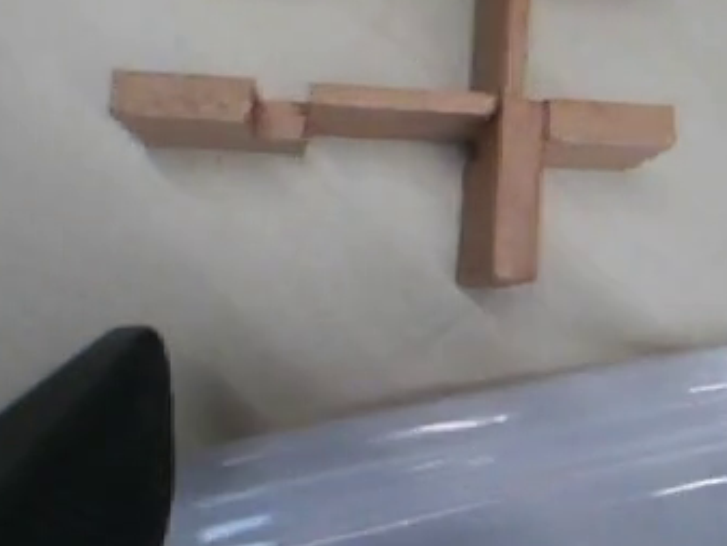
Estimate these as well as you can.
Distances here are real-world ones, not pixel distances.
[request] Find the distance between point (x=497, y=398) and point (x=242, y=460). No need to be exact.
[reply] ~4 centimeters
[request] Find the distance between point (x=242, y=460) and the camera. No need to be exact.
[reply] ~15 centimeters
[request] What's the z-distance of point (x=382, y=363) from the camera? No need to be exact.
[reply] ~16 centimeters
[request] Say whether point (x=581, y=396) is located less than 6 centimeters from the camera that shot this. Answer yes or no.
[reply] No
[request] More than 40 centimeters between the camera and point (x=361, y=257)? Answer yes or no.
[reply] No
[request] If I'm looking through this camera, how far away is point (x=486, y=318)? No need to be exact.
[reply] ~16 centimeters
